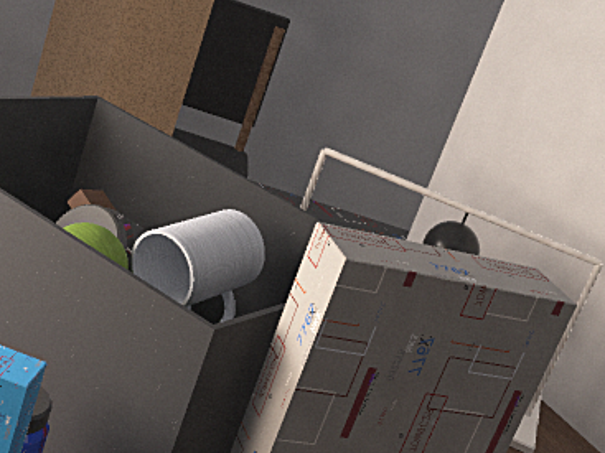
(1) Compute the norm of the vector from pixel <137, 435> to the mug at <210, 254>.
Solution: 207 millimeters.
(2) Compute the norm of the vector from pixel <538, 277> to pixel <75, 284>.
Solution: 341 millimeters.
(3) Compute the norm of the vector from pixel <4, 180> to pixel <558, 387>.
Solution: 721 millimeters.
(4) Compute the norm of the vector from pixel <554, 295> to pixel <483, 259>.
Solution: 58 millimeters.
